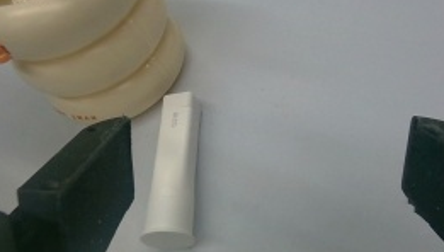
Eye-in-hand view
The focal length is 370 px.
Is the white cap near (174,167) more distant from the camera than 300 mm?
no
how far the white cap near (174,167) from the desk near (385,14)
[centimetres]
Straight line: 17.0 cm.
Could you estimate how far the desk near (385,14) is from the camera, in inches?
It's about 9.4 in away.
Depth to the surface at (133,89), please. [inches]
8.9 in from the camera.
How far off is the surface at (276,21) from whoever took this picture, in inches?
Close to 10.4 in.
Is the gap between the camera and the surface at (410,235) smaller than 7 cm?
no
